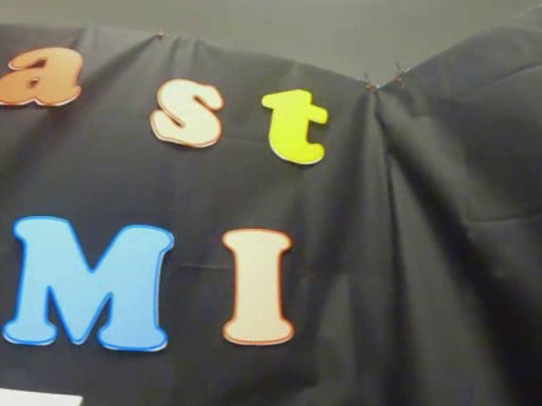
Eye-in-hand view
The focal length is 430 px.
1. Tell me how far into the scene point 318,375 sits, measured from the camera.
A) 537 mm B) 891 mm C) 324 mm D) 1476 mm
B
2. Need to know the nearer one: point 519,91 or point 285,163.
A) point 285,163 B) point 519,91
B
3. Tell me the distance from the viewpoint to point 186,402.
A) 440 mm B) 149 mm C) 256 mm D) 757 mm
D
